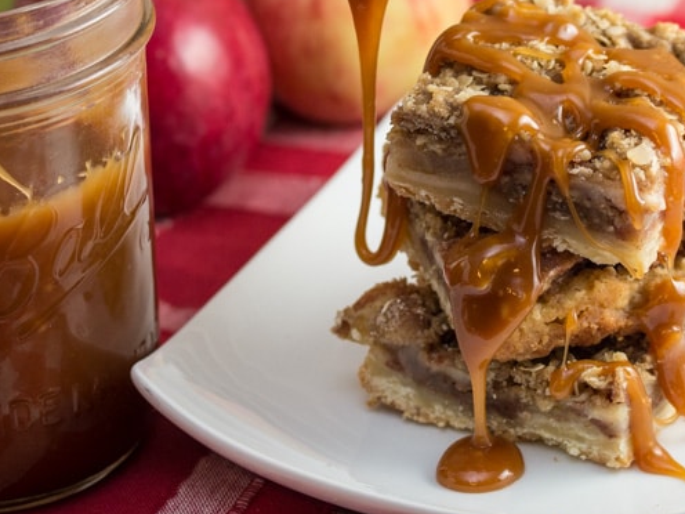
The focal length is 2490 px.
**Would you say the red apple @ <202, 80> or the stack of apple pie bars is farther from the camera?**
The red apple.

